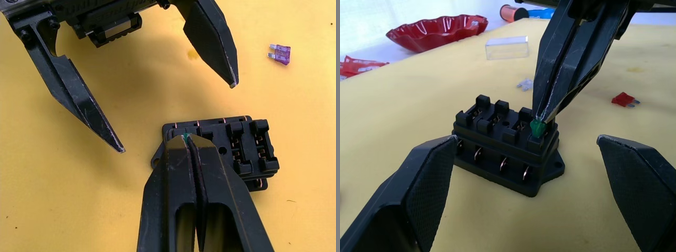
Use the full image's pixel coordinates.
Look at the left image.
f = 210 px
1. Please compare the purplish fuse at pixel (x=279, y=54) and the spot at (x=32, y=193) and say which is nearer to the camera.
the spot at (x=32, y=193)
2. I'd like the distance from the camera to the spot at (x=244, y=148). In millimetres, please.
125 millimetres
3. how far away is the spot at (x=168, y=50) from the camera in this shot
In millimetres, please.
157 millimetres
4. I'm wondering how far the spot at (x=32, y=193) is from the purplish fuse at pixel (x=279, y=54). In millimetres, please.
204 millimetres
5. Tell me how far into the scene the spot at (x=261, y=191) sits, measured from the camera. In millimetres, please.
135 millimetres
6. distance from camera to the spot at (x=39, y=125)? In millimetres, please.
123 millimetres
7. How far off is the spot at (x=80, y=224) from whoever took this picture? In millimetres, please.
112 millimetres
